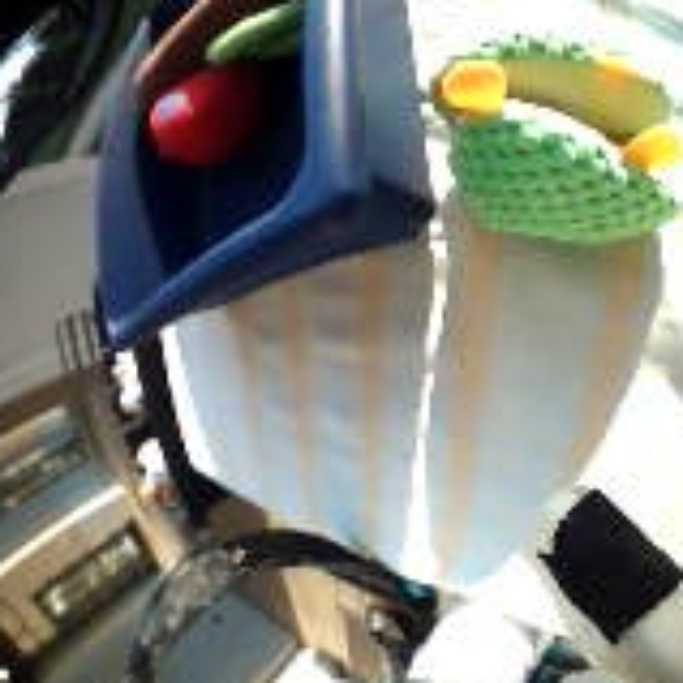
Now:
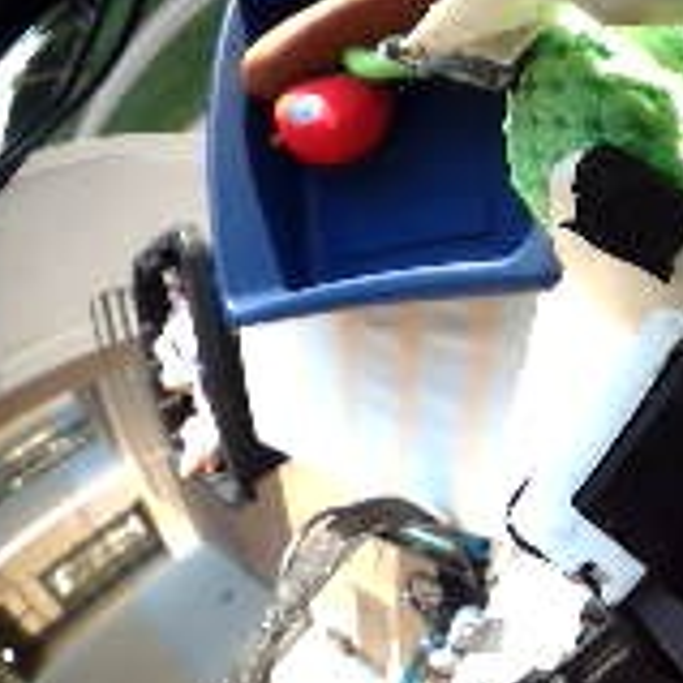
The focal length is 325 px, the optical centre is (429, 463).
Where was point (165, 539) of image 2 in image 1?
[158, 561]
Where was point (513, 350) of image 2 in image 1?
[402, 353]
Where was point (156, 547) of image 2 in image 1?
[150, 570]
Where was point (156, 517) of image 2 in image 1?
[149, 539]
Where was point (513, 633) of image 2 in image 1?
out of view
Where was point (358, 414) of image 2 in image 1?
[264, 440]
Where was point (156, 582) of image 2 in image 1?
[147, 604]
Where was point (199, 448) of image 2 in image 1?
[154, 474]
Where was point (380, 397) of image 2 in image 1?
[279, 420]
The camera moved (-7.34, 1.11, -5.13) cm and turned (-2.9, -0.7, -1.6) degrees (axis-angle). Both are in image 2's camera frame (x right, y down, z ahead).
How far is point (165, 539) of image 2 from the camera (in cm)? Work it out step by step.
Same point in image 1: (158, 561)
Lens distortion: too large to triangulate
Depth by eye ≈ 370.1 cm
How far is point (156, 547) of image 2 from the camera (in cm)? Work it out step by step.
Same point in image 1: (150, 570)
Lens distortion: too large to triangulate
Depth by eye ≈ 359.5 cm
